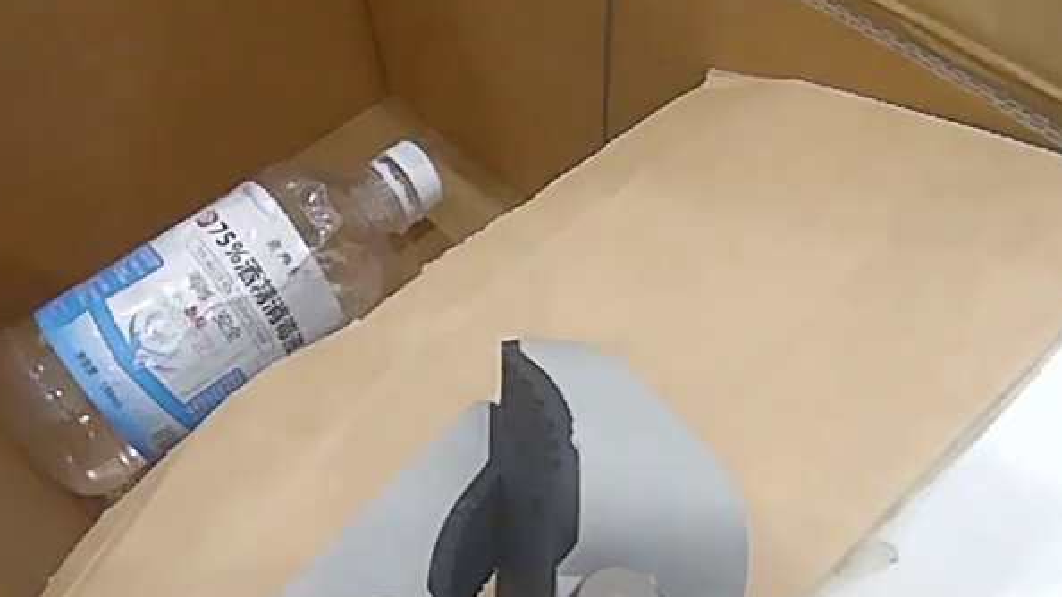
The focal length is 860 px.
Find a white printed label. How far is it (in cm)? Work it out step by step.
Position in the image: (213, 301)
Opposite edges: (88, 392), (300, 237)
Span in the image = √((300 - 88)² + (392 - 237)²) = 263 px
Actual span ≈ 8.6 cm
Depth = focal length × actual span / span in the image = 860 × 8.6 / 263 = 28.1 cm
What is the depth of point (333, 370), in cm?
18.8
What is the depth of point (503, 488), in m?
0.112
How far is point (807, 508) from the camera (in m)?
0.142
